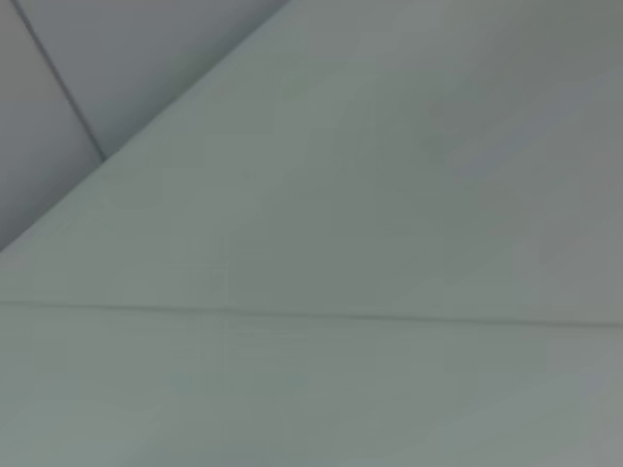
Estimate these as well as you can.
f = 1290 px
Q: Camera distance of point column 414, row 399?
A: 53.4 cm.
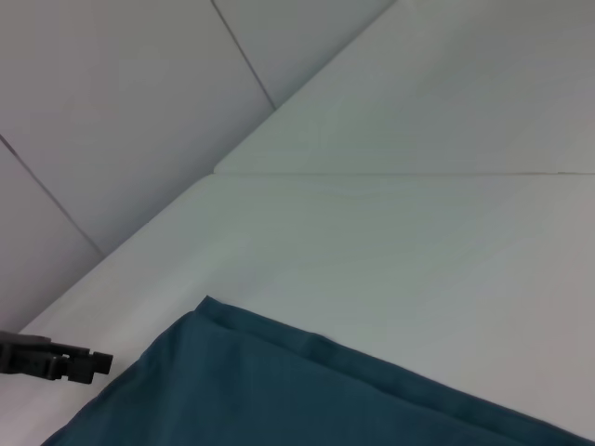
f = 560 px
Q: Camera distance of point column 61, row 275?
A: 87.6 cm.
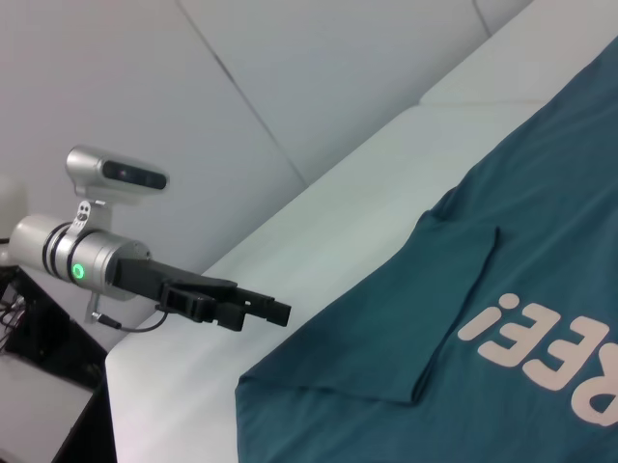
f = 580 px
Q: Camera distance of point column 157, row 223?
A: 88.4 cm.
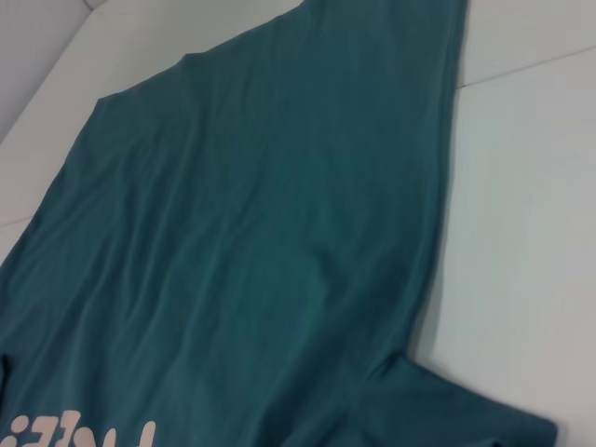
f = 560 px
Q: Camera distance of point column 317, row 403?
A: 30.2 cm.
